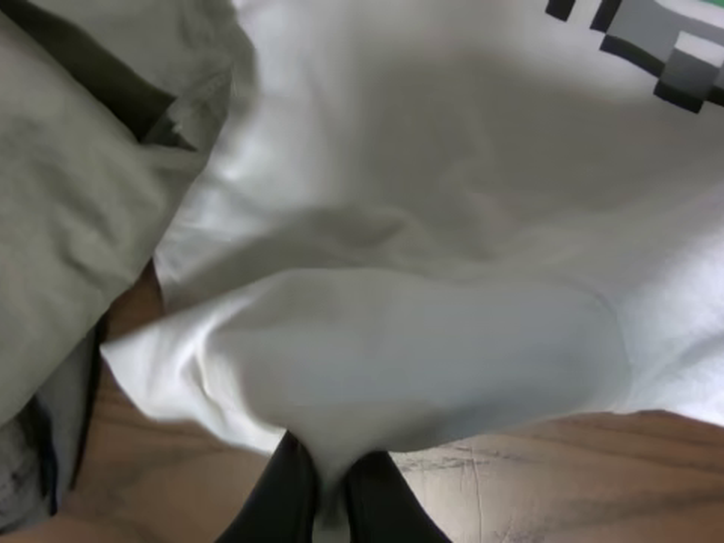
Please identify which of the spot at pixel (50, 282) and the spot at pixel (528, 493) is nearest the camera. Format: JSON
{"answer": "spot at pixel (50, 282)"}

Based on this photo, what's the distance between the spot at pixel (533, 480) and the spot at pixel (50, 282), in inches? Format: JSON
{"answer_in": 8.0}

Tell me how far into the scene the spot at pixel (148, 134) sits, measured from the camera. I need it in inches. Format: JSON
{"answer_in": 6.2}

What's the depth of the spot at pixel (708, 462) in this frame, in inches? Format: JSON
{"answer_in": 8.1}

Please report the distance between the lens and the spot at pixel (684, 303). I need it in inches. Format: JSON
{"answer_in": 7.1}

distance camera the spot at pixel (533, 480)
I need it in inches. Format: JSON
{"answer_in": 8.4}

How far back from the lens is the spot at pixel (230, 33), in inches? Format: JSON
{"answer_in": 7.0}

